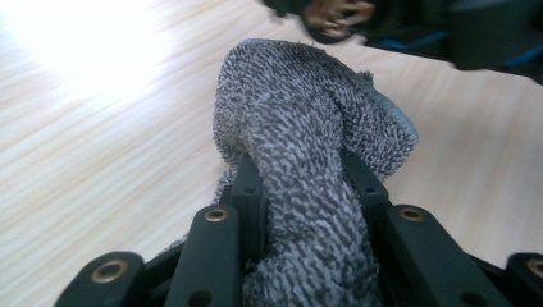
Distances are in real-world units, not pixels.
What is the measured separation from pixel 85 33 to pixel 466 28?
259mm

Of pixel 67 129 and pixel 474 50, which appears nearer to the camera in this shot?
pixel 474 50

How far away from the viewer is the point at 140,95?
0.194m

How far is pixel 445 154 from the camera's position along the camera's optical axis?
0.195 m

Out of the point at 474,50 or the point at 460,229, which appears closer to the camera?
the point at 474,50

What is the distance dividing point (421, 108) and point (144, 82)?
0.212m

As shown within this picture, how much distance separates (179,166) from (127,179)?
0.030 meters

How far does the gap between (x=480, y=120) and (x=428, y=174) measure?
81mm

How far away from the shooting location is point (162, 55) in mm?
218

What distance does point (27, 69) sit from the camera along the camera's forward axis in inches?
7.68

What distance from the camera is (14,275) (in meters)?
0.127

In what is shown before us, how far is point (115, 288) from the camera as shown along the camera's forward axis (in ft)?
0.177

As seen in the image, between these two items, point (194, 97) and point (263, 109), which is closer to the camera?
point (263, 109)

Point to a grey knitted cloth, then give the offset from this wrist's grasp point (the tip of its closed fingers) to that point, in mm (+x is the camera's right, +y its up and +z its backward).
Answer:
(301, 127), offset (-1, 15, 35)

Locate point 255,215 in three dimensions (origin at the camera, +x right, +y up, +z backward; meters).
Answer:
(-0.004, -0.015, -0.070)

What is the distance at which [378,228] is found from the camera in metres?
0.067

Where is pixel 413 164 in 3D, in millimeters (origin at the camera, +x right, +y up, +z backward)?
(95, -7, -187)

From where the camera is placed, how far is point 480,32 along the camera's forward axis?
0.075m
